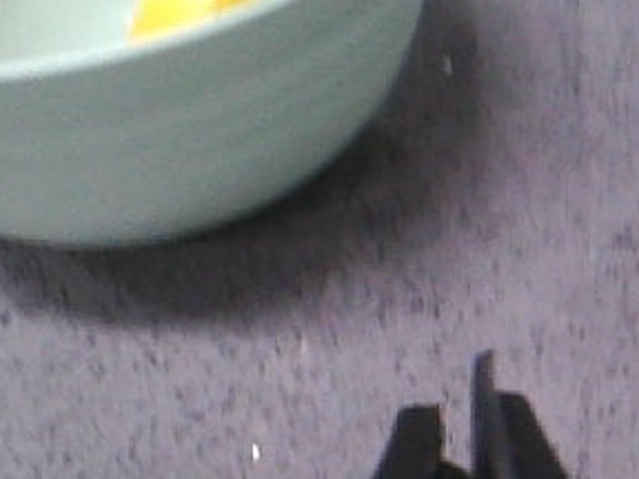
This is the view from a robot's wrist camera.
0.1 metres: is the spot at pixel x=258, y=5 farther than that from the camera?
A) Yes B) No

A)

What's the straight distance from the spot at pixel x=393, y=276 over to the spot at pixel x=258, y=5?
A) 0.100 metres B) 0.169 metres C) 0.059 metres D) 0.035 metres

A)

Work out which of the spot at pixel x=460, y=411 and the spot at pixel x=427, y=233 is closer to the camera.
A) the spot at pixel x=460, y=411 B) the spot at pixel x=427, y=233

A)

